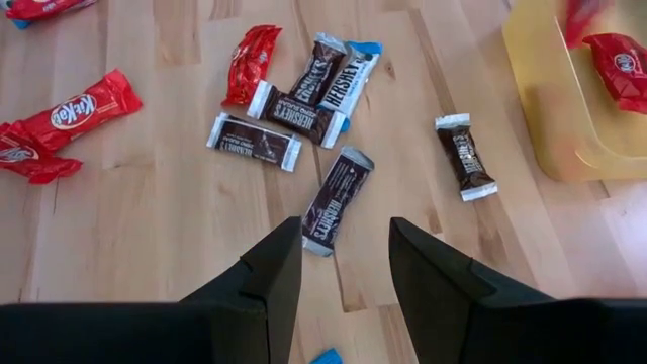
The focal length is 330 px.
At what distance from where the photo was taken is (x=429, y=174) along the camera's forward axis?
27.0cm

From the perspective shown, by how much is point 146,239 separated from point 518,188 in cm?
29.7

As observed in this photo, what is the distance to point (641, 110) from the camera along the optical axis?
0.897 ft

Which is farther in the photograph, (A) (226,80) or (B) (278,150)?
(A) (226,80)

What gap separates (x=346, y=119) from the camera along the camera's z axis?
0.276 meters

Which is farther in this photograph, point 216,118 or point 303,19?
point 303,19

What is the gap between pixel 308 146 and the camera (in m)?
0.277

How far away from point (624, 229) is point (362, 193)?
208 mm

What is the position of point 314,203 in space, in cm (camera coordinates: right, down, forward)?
(-0.5, 1.8, 25.0)

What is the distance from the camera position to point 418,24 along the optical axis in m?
0.321

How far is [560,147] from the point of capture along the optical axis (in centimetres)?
24.4

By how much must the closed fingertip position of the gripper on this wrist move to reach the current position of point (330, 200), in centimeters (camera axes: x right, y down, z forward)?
(-0.4, -0.3, 14.1)

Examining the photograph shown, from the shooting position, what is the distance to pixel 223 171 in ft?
0.881

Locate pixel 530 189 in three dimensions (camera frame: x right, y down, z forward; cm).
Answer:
(17.0, 0.8, 26.7)

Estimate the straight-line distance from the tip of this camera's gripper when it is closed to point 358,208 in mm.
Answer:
152

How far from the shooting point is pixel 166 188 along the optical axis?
263 millimetres

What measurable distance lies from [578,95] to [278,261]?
0.812 ft

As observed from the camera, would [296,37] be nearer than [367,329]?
No

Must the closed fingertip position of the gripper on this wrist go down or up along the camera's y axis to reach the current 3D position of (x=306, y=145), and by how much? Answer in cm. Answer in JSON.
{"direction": "up", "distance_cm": 4.8}

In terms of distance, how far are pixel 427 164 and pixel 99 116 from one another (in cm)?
27.4

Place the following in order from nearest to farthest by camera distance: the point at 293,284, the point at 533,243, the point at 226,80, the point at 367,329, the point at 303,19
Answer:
the point at 293,284 → the point at 367,329 → the point at 533,243 → the point at 226,80 → the point at 303,19

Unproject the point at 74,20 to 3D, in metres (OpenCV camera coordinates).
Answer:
(-0.241, -0.155, 0.317)

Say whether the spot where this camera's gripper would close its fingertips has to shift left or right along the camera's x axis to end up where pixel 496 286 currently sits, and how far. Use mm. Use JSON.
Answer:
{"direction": "right", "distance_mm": 24}

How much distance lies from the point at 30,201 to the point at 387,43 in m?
0.332

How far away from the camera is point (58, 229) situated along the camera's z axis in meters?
0.251

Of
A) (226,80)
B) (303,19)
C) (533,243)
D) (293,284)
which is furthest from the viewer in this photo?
(303,19)

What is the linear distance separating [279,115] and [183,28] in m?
0.141
